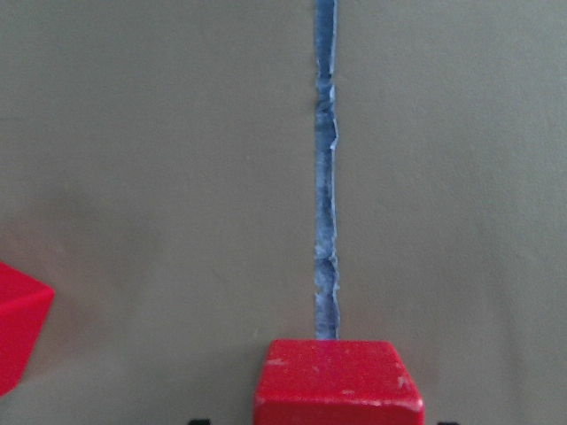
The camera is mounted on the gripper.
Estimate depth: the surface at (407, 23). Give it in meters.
0.162 meters
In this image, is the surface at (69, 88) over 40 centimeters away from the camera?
no
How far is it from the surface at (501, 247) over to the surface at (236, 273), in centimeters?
10.7 centimeters
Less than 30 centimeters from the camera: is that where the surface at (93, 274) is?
yes
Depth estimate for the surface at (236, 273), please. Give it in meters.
0.170 meters
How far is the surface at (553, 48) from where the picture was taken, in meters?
0.158 meters
